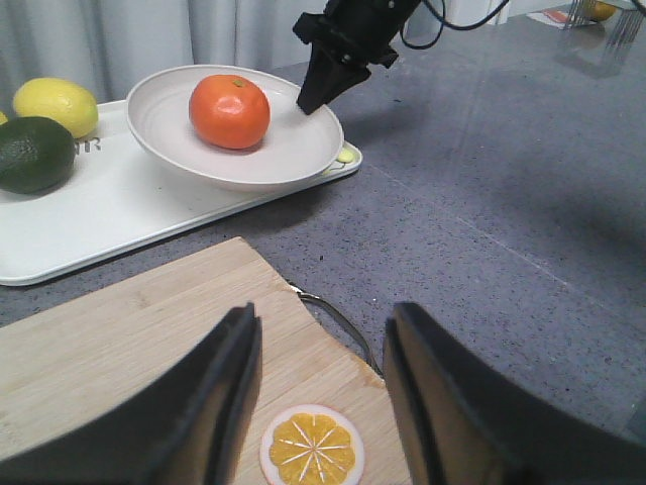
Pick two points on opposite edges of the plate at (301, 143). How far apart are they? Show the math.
Real size ≈ 19.0 cm
Edges: (136, 85), (329, 164)
Size in the image = sqrt((329 - 136)^2 + (164 - 85)^2) = 209 px
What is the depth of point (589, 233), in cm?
49.9
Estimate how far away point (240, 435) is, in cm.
9.8
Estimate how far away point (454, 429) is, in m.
0.077
